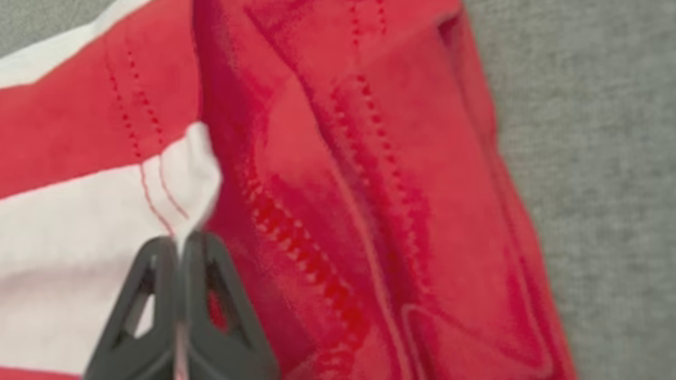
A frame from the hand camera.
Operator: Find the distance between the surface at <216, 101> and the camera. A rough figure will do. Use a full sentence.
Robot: From the viewpoint of this photo, the surface at <216, 101> is 12 cm away.
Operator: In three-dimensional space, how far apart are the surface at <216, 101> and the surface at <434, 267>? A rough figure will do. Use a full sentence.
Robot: The Euclidean distance from the surface at <216, 101> to the surface at <434, 267> measures 5 cm.
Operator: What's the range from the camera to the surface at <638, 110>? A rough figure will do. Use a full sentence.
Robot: The depth of the surface at <638, 110> is 10 cm.
